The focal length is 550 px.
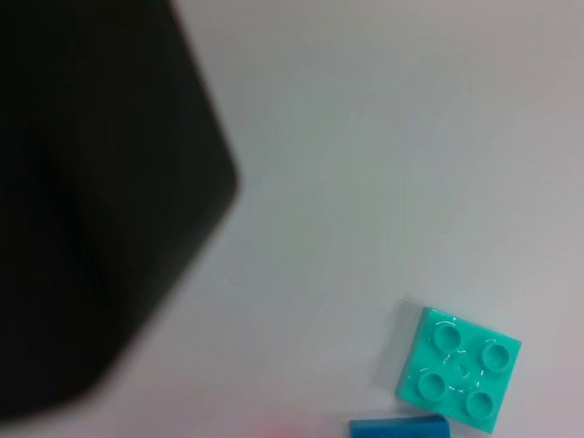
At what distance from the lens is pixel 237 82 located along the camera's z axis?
0.20 m

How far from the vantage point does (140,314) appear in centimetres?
19.3

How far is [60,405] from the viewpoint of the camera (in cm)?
19.0

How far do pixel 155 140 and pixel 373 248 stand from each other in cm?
8.7

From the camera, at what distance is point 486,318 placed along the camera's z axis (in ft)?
0.62

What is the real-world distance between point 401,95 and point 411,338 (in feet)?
0.28

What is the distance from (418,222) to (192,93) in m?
0.09

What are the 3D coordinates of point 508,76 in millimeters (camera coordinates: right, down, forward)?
(79, -52, 199)

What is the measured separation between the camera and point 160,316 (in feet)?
0.63

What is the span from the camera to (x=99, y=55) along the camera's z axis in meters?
0.20

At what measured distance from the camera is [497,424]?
18.5 centimetres

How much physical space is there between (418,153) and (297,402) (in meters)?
0.10

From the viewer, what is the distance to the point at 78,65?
0.20 metres

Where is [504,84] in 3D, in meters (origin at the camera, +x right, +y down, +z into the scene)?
(0.077, -0.049, 0.199)

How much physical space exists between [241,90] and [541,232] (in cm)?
11.6

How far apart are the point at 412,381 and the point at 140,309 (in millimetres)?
95

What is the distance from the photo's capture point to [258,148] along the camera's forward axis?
19.9 cm

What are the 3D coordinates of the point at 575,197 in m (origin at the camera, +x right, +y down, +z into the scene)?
(0.100, -0.009, 0.194)
